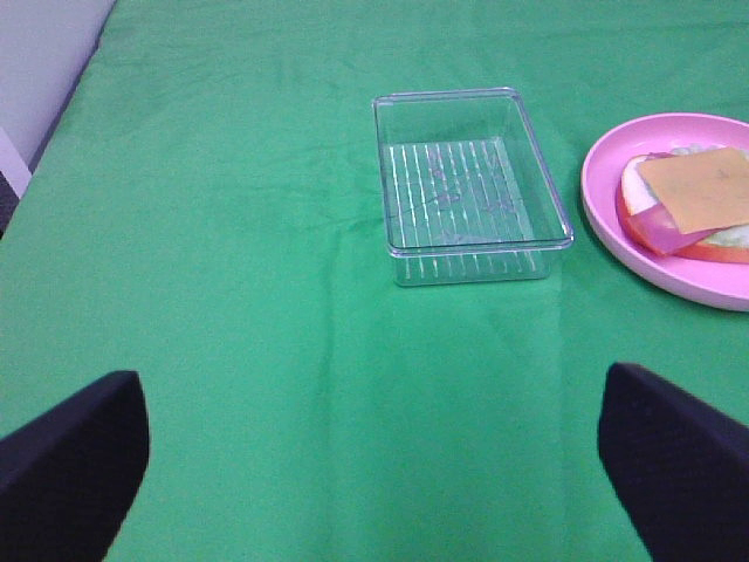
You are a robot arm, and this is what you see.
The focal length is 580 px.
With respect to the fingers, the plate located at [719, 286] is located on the right.
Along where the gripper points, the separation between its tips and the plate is 29.5 centimetres.
